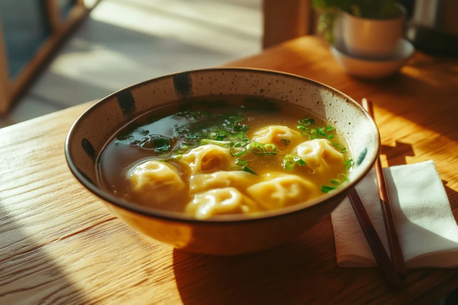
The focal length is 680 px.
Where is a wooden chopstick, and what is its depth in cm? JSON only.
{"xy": [387, 210], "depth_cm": 48.5}
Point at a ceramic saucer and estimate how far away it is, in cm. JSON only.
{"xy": [372, 63], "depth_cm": 70.4}
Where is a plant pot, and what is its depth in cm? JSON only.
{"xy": [371, 35], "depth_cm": 72.9}
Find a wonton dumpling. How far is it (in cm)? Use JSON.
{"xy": [220, 203], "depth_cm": 44.5}
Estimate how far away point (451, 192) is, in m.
0.53
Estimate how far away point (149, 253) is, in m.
0.47
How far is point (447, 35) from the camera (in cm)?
78.1
